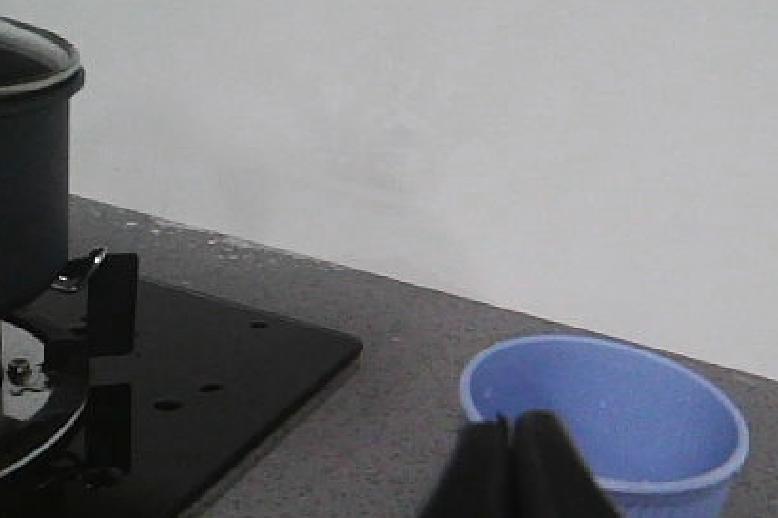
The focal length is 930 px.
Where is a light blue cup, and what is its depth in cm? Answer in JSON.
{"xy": [634, 418], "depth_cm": 29.2}
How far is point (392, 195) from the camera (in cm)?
57.3
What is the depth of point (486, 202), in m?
0.557
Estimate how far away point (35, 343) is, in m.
0.416
